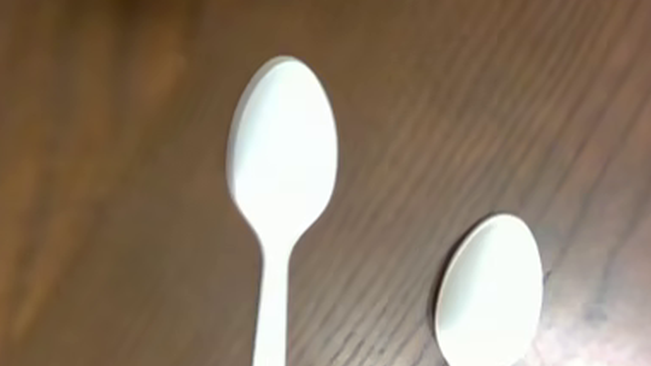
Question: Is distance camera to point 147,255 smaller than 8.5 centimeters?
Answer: Nope

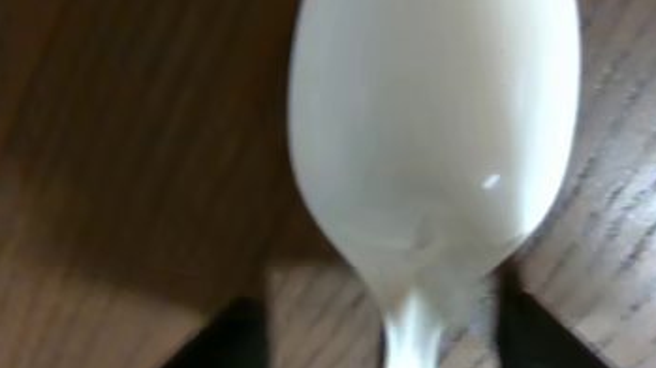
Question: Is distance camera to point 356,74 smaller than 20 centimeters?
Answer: Yep

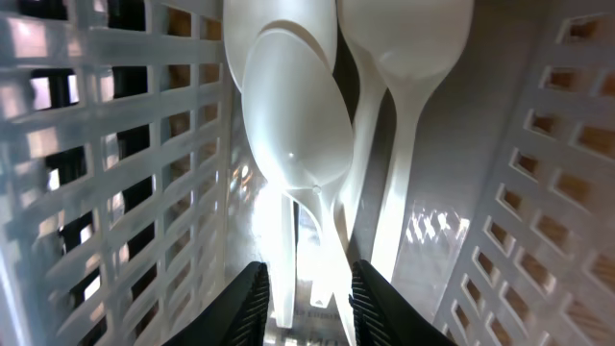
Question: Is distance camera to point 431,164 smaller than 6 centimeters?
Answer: Nope

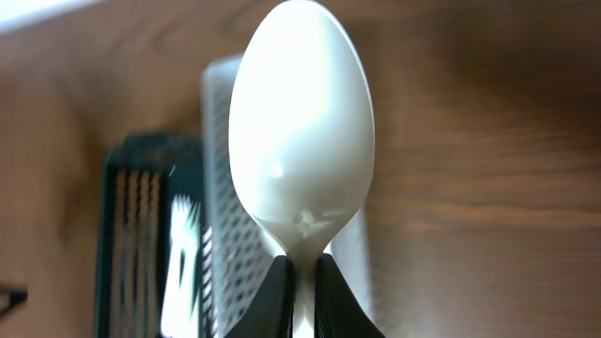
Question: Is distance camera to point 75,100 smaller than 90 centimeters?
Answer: Yep

